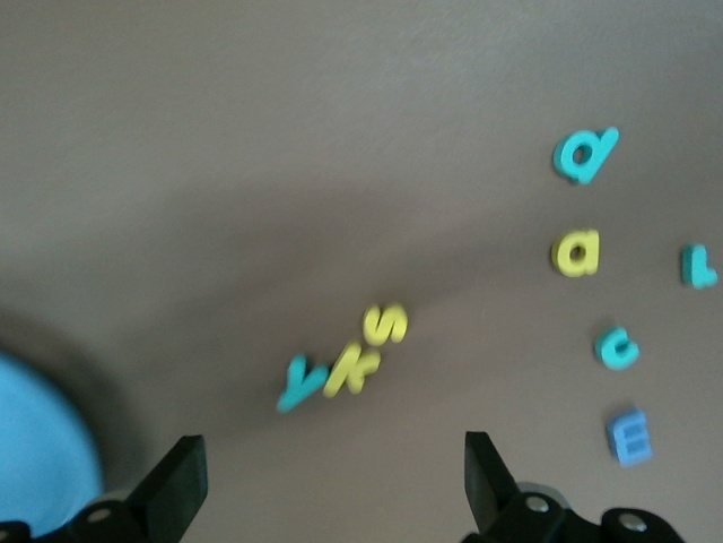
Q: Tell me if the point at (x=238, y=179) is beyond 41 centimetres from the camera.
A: No.
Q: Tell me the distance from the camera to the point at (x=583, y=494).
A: Looks like 31.5 centimetres.
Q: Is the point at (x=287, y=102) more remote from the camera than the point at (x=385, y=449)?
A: No.
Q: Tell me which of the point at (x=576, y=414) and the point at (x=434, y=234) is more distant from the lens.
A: The point at (x=576, y=414).
